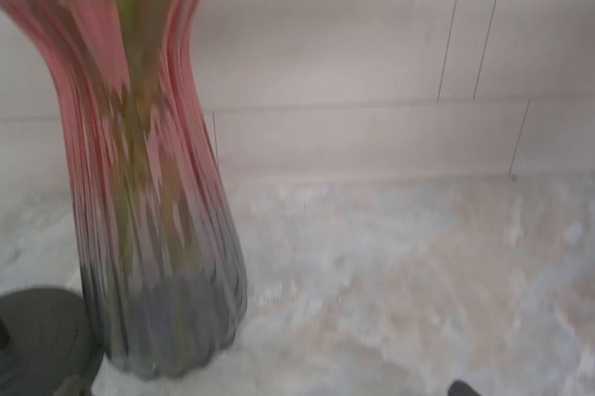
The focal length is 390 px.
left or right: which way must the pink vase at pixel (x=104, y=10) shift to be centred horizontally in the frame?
right

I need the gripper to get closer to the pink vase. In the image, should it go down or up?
up

